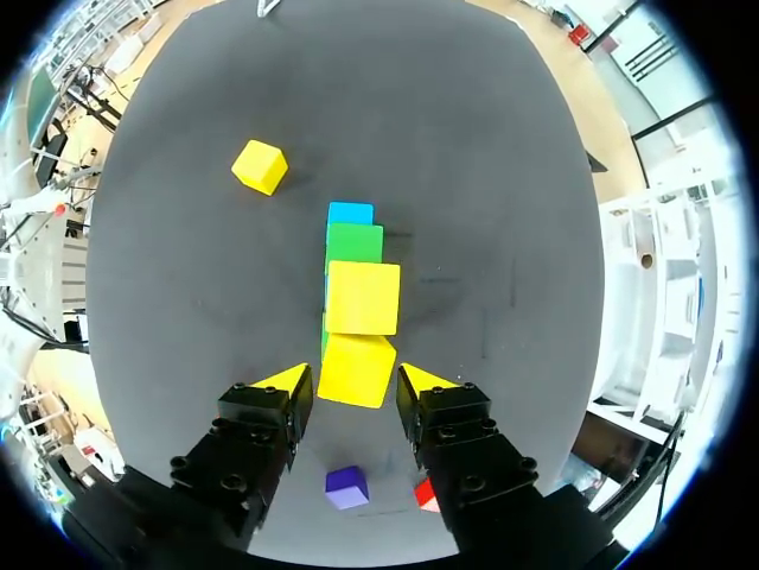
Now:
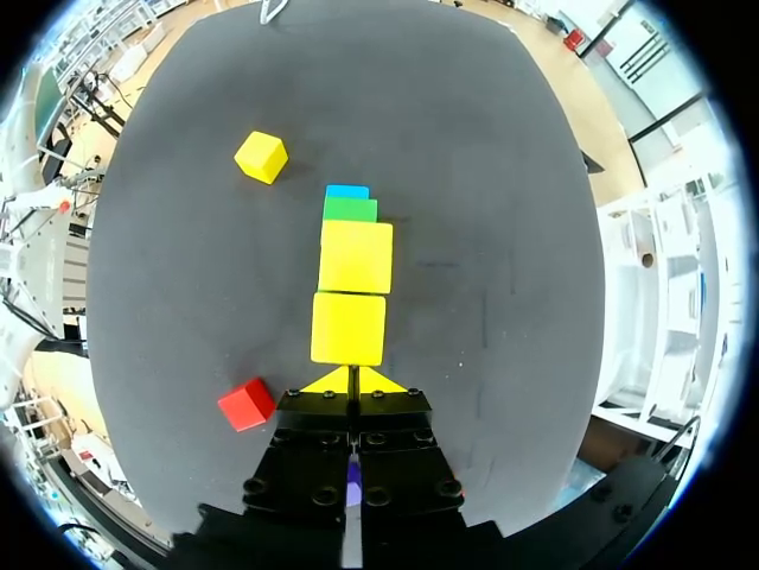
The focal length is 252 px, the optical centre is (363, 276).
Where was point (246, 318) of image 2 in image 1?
[249, 333]
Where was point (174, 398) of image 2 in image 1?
[181, 408]
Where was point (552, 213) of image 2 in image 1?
[555, 223]
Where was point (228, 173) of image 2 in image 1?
[225, 183]
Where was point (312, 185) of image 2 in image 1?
[313, 196]
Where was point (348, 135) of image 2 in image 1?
[349, 142]
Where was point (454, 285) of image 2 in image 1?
[456, 299]
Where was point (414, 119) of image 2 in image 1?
[419, 124]
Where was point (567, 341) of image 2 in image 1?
[564, 350]
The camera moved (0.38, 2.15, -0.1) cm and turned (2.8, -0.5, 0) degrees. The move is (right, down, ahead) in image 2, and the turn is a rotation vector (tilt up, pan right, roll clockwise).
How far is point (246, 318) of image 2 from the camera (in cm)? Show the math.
Same point in image 1: (249, 333)
Lens distortion: too large to triangulate
Estimated depth ≈ 18.3 cm
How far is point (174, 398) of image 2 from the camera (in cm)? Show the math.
Same point in image 1: (181, 408)
Lens distortion: too large to triangulate
Estimated depth ≈ 17.1 cm
